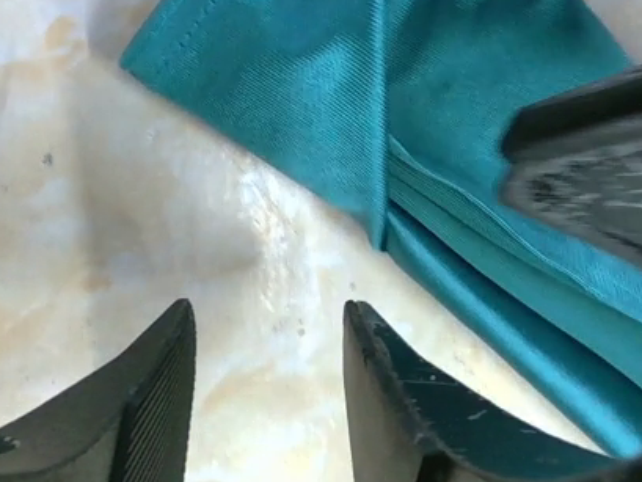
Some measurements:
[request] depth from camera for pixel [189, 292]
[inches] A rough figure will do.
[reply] ~6 inches.
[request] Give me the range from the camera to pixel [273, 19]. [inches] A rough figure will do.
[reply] ~5 inches.
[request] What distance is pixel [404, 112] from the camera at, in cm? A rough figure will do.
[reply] ~17 centimeters.
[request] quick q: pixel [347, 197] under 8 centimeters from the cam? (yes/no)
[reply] No.
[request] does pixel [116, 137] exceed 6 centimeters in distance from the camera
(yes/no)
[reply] Yes.
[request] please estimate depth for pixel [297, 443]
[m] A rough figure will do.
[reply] ~0.19 meters.
